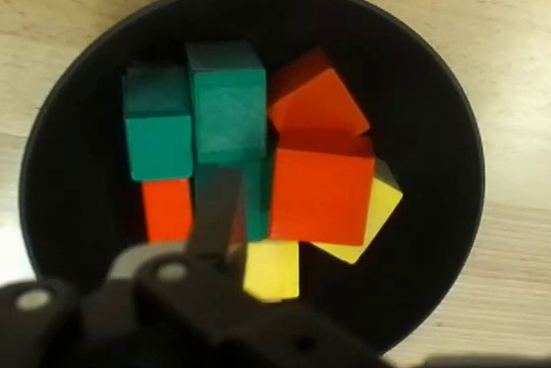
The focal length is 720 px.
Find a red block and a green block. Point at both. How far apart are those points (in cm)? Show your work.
Red block: pixel (324, 159), depth ≈ 27.2 cm
Green block: pixel (228, 71), depth ≈ 26.3 cm
Gap in the image plane ≈ 4.8 cm
Depth gap = 27.2 - 26.3 = 0.9 cm
Distance = √(gap in the image plane² + depth gap²) = √(4.8² + 0.9²) = 4.9 cm
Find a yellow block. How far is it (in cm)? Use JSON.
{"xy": [272, 271], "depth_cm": 29.9}
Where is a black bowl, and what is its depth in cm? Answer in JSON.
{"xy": [376, 295], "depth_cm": 30.9}
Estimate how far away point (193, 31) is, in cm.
28.4
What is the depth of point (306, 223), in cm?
28.1
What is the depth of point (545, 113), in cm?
34.0
